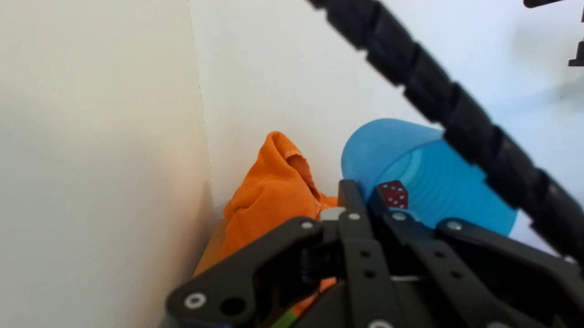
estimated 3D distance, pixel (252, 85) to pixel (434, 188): 22 in
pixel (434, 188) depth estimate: 8 in
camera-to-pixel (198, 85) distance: 27 in
